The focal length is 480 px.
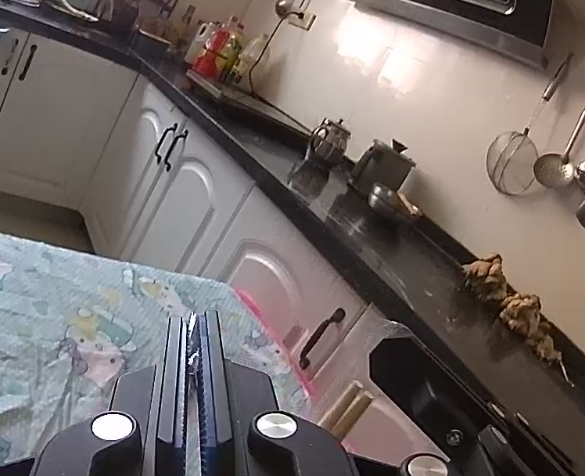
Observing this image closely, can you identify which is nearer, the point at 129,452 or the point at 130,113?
the point at 129,452

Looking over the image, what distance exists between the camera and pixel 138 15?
5.868 feet

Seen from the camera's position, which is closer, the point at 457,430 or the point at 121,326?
the point at 457,430

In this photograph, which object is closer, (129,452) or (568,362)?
(129,452)

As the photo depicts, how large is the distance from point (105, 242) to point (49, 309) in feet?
3.50

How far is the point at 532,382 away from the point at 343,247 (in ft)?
1.30

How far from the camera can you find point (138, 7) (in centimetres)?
178.1

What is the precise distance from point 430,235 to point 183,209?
2.197 ft

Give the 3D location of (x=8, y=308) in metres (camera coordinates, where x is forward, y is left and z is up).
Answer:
(0.455, 0.304, -0.081)

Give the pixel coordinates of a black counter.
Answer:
[404,260]

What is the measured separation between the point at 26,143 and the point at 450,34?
1.44 metres

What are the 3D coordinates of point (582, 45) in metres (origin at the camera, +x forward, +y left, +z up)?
(1.033, -0.796, 0.477)

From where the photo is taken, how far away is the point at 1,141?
1.39 meters

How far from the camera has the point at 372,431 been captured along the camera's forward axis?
0.68m

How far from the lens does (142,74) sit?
1.51 meters

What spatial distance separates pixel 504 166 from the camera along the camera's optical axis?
1148mm

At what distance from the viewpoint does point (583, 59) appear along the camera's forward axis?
1033 mm

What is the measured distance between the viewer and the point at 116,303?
0.58 meters
